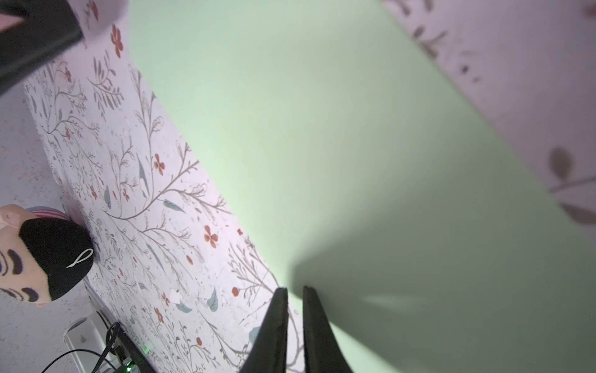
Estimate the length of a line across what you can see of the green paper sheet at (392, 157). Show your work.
Real span: about 9.8 cm
Edge pixels: (268, 264), (463, 98)
Span in pixels = sqrt((463 - 268)^2 + (264 - 98)^2) = 256 px
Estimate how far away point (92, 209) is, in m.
0.284
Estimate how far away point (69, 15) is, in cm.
9.8
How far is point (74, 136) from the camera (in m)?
0.247
